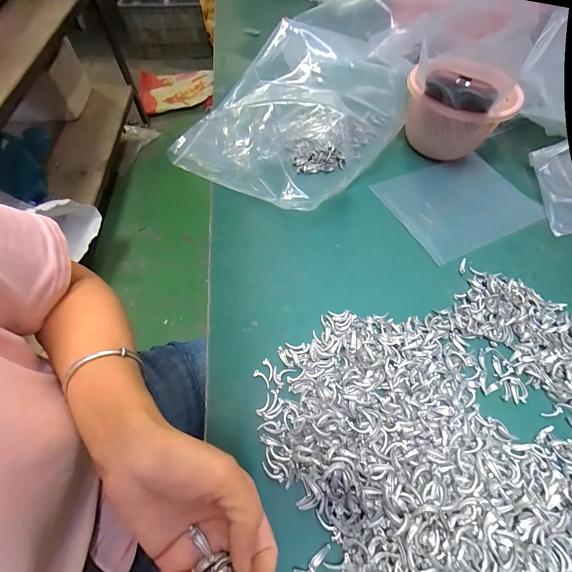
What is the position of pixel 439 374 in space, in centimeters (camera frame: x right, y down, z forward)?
(14.6, 8.4, 28.1)

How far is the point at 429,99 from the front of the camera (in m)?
0.388

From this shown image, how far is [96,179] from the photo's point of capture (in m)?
1.245

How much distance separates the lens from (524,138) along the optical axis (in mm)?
503

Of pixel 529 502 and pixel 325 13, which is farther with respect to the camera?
pixel 325 13

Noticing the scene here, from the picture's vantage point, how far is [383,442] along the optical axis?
0.244 m

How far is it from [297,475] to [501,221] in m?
0.402

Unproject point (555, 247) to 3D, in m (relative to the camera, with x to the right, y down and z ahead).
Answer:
(0.345, -0.049, 0.379)

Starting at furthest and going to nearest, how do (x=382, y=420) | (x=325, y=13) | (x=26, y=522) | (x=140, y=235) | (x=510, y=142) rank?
(x=140, y=235) → (x=325, y=13) → (x=510, y=142) → (x=382, y=420) → (x=26, y=522)

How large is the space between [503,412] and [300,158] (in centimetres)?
39.1

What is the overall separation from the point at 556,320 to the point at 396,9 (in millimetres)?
663

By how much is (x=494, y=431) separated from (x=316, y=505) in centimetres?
16.9

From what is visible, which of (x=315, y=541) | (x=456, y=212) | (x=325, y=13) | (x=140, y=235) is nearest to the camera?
(x=315, y=541)

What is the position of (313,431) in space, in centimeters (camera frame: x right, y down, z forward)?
(2.3, 12.1, 24.5)

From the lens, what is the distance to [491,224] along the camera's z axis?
1.300 ft

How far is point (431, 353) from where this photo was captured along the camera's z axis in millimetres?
289

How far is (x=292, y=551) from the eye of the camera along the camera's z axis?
21.9 centimetres

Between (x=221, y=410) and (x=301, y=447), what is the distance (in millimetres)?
77

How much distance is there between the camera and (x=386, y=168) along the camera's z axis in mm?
435

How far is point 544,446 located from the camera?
25.7 centimetres

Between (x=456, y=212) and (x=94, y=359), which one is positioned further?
(x=456, y=212)

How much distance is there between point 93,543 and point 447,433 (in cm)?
32.9

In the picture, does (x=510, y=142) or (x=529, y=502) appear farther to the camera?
(x=510, y=142)
